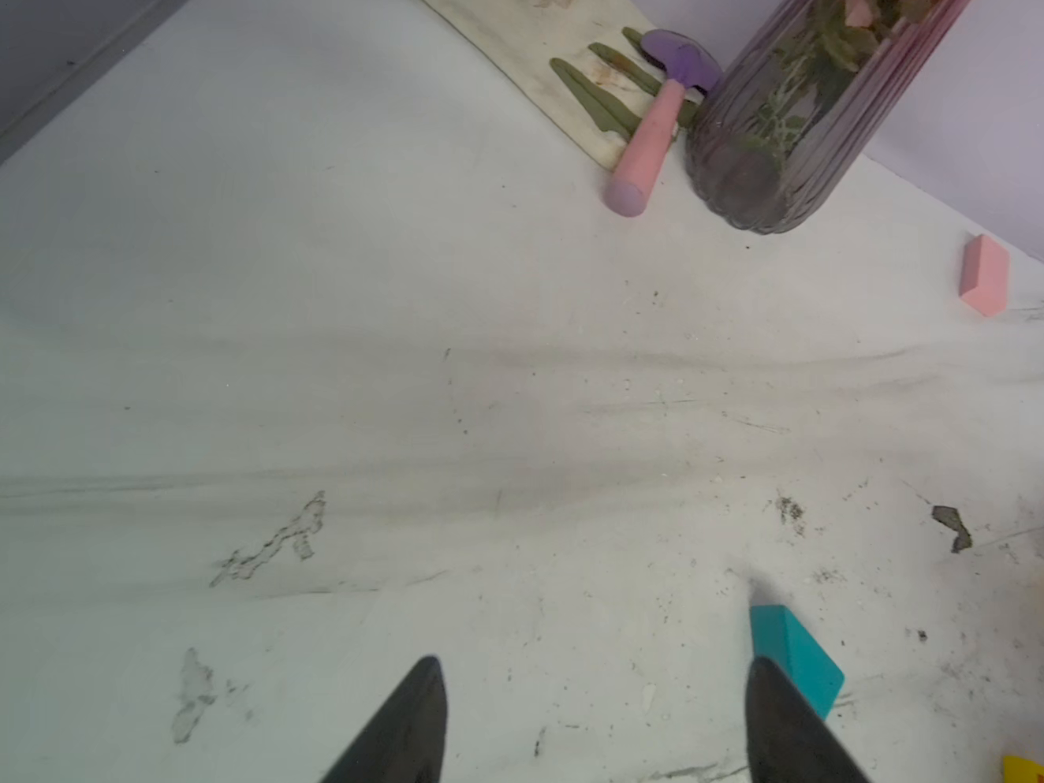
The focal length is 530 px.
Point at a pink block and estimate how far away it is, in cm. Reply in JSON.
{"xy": [986, 257], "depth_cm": 42.5}
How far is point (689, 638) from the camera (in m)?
0.257
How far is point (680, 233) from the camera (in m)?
0.349
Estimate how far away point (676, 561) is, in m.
0.268
